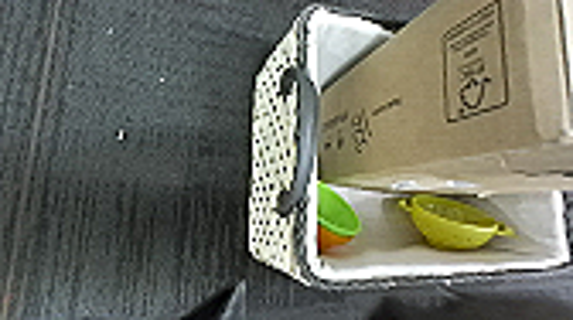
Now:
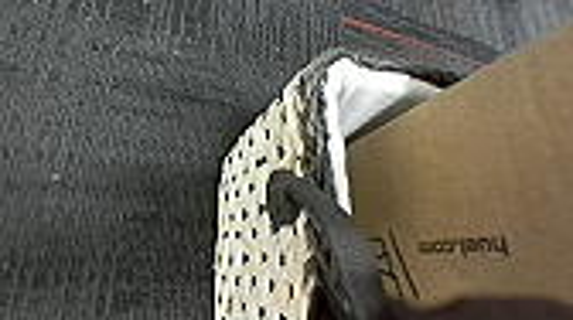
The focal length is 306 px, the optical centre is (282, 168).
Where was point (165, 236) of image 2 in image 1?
[223, 118]
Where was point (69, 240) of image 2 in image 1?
[172, 115]
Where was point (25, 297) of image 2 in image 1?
[154, 142]
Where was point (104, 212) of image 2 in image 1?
[189, 102]
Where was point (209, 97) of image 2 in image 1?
[247, 33]
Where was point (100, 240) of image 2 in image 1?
[188, 117]
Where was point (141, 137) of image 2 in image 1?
[207, 58]
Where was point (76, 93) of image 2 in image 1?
[168, 29]
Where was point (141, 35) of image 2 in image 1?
out of view
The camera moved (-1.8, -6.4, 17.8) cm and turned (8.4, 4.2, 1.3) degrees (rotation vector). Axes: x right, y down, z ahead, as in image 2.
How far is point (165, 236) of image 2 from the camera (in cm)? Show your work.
In image 1: (223, 118)
Lens distortion: small
Without the rotation = (223, 118) rotated by (-8.4, -4.2, -1.3) degrees = (200, 164)
Parallax in y = 164 − 236 = -72 px
Pixels from centre = 164 − 168 = -4 px
Depth = (focal length × move down − pixels from centre × move ahead) ÷ parallax = (306 × (-6.4) − (-4) × 17.8) ÷ (-72) = (-1958.4 − (-71.2)) ÷ (-72) = -1887.2 ÷ (-72) = 26.2 cm
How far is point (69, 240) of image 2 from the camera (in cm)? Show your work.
In image 1: (172, 115)
Lens distortion: small
Without the rotation = (172, 115) rotated by (-8.4, -4.2, -1.3) degrees = (147, 162)
Parallax in x = 147 − 69 = 78 px
Pixels from centre = 147 − 282 = -135 px
Depth = (focal length × move right − pixels from centre × move ahead) ÷ parallax = (306 × (-1.8) − (-135) × 17.8) ÷ 78 = (-550.8 − (-2403)) ÷ 78 = 1852.2 ÷ 78 = 23.7 cm
